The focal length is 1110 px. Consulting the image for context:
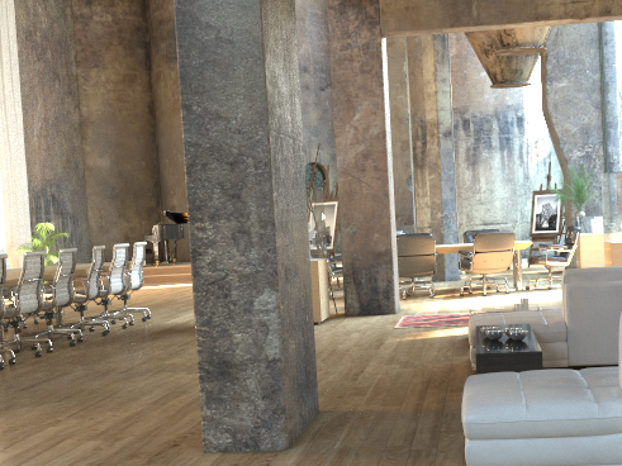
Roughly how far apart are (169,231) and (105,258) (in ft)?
10.2

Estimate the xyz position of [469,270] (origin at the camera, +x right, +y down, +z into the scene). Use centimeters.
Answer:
(219, 52, 1531)

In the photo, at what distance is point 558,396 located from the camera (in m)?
4.61

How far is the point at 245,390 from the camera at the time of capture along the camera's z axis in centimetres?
569

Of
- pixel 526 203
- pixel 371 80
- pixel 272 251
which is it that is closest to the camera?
pixel 272 251

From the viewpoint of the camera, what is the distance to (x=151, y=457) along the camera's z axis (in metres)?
5.68

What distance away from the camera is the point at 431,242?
15.3 m

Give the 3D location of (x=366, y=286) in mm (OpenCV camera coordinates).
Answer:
(672, 650, 13311)

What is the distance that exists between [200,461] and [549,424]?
186 cm

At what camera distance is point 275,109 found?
586 cm

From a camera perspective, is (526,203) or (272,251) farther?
(526,203)

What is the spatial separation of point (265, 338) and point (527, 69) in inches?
683

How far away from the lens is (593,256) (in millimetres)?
17236

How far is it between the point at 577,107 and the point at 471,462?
50.7 feet

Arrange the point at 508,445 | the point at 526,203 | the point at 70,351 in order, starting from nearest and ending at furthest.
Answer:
the point at 508,445 → the point at 70,351 → the point at 526,203

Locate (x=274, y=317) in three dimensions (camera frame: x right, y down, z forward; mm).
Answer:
(-185, 431, 5657)

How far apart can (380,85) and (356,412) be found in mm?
7192

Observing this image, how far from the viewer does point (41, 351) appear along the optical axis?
37.4 ft

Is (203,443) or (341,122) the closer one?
(203,443)

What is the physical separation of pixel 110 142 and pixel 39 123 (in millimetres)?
3098

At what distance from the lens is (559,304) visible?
1327cm

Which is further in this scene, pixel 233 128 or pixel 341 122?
pixel 341 122

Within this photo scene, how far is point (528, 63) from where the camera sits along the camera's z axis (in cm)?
2197
